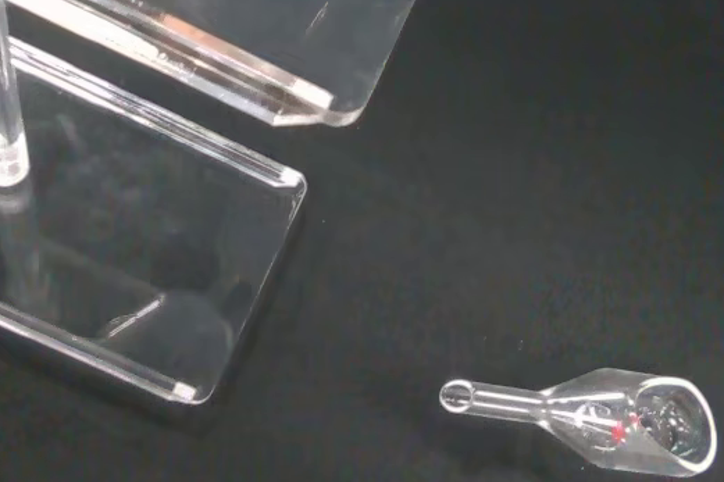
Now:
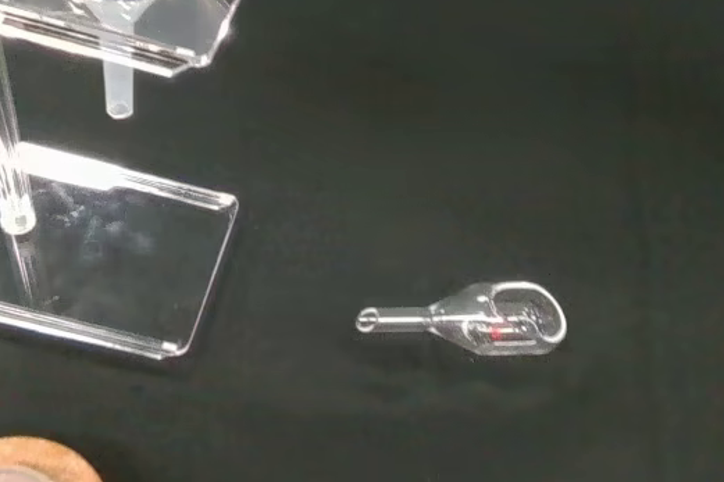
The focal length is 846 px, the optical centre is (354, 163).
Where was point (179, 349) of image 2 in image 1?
[198, 398]
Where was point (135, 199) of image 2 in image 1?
[168, 156]
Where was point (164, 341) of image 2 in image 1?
[179, 381]
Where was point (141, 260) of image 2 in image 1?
[164, 250]
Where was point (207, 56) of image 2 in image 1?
[348, 108]
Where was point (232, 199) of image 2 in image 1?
[299, 178]
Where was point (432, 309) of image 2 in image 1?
[547, 394]
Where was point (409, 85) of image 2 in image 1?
[551, 46]
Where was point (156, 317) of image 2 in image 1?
[172, 343]
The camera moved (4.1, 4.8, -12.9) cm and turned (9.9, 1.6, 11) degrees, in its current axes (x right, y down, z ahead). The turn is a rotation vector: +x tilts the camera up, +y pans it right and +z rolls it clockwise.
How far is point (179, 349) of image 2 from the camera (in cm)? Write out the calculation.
Match in image 1: (198, 398)
Lens distortion: small
With the camera's turn undone = (198, 398) rotated by (-9.9, -1.6, -11) degrees = (228, 597)
Disparity in y = 597 - 349 = 248 px
Pixels from centre = 597 - 163 = 434 px
Depth = (focal length * move down - pixels from centre * move ahead) / disparity = (846 * 4.8 - 434 * (-12.9)) / 248 = (4060.8 - (-5598.6)) / 248 = 9659.4 / 248 = 38.9 cm
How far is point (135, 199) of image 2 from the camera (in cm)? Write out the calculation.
Match in image 1: (168, 156)
Lens distortion: small
With the camera's turn undone = (168, 156) rotated by (-9.9, -1.6, -11) degrees = (156, 342)
Disparity in y = 342 - 199 = 143 px
Pixels from centre = 342 - 163 = 179 px
Depth = (focal length * move down - pixels from centre * move ahead) / disparity = (846 * 4.8 - 179 * (-12.9)) / 143 = (4060.8 - (-2309.1)) / 143 = 6369.9 / 143 = 44.5 cm
